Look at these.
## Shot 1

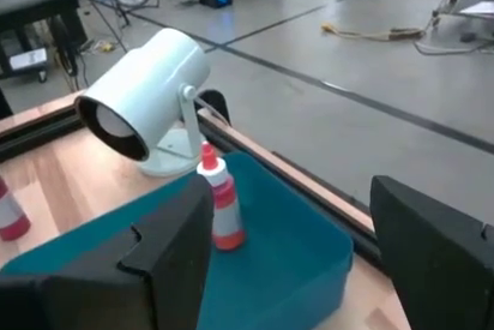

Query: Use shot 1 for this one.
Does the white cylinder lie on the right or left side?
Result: Left.
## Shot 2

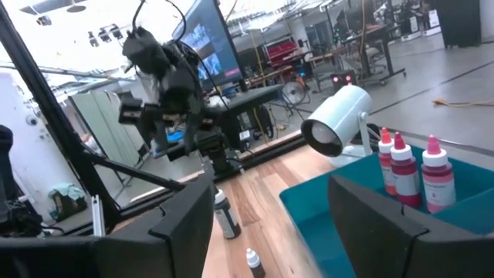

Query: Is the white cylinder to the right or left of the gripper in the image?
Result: Right.
